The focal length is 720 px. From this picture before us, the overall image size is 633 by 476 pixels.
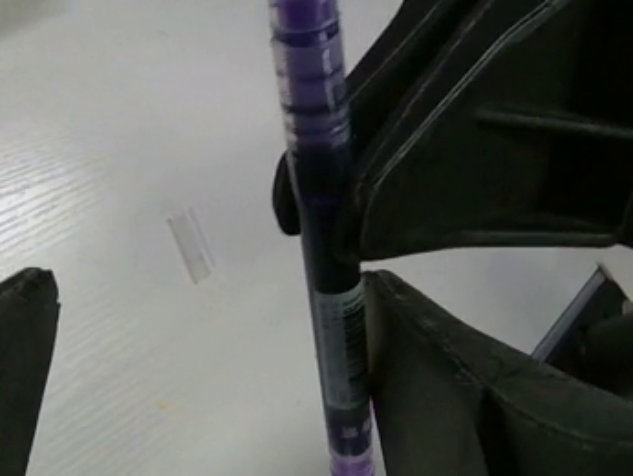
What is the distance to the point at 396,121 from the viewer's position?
12.0cm

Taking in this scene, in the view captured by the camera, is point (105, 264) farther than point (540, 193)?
Yes

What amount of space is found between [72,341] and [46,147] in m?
0.114

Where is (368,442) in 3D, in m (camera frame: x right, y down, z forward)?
(0.010, 0.040, 0.146)

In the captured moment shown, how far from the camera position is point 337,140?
110 millimetres

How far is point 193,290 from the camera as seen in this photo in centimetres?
41.8

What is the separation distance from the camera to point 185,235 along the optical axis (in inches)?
16.93

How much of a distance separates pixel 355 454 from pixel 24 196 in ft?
0.956

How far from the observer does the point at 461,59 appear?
12.4 cm

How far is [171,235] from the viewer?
1.389ft

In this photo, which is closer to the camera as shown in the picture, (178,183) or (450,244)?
(450,244)

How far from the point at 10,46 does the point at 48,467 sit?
24.2 centimetres

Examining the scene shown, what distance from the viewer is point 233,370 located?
41.5 centimetres

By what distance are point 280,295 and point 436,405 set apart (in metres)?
0.364

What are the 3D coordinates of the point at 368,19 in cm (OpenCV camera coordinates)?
(4.6, -19.6, 64.1)

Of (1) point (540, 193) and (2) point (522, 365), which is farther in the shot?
(1) point (540, 193)

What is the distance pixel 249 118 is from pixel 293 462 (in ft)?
0.761

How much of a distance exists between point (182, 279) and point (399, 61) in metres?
0.307

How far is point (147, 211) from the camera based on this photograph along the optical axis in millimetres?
420

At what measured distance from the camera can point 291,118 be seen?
0.352 ft

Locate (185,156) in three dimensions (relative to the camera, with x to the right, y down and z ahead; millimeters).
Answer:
(-85, -52, 454)

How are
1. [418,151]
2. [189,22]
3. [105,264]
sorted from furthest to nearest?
[189,22] → [105,264] → [418,151]

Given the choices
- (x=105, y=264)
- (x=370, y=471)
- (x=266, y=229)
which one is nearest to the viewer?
(x=370, y=471)
